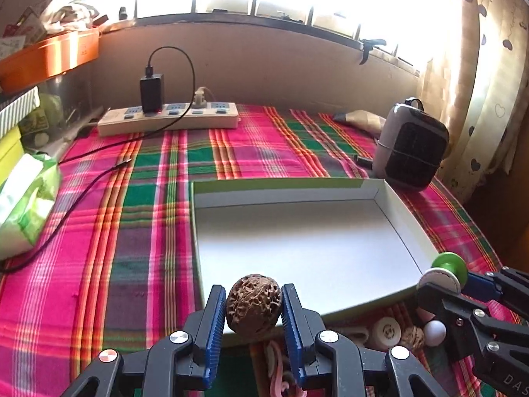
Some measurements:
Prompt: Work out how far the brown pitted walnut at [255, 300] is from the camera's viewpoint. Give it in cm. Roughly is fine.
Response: about 10 cm

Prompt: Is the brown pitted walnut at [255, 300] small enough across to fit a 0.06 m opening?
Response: yes

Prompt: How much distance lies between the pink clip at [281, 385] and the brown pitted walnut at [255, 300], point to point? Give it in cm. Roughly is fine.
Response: about 7 cm

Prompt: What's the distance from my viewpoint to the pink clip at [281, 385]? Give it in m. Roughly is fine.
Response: about 0.13 m

